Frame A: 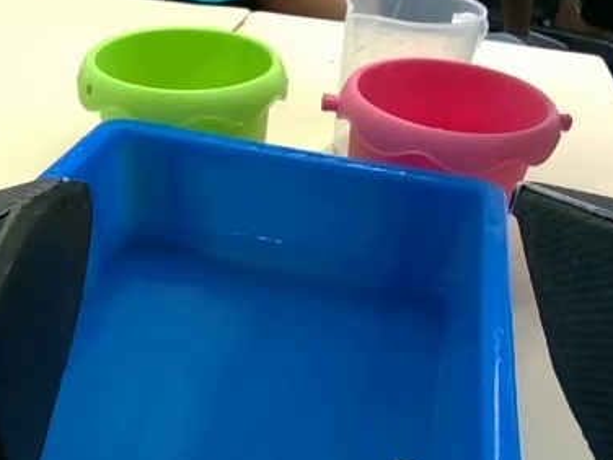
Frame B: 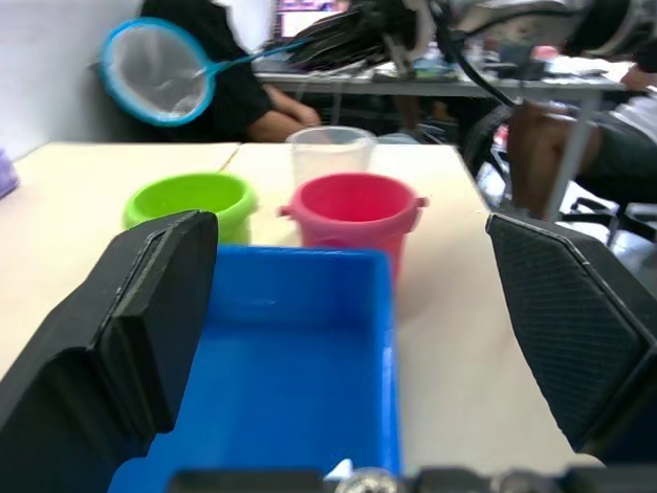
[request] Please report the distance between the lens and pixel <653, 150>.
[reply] About 1139 mm.
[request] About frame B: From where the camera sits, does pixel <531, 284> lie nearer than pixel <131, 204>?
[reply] Yes.
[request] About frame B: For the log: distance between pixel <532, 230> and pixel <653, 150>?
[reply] About 1393 mm.
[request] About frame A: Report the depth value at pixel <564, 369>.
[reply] About 87 mm.
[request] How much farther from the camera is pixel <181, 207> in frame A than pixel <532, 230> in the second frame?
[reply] 237 mm.
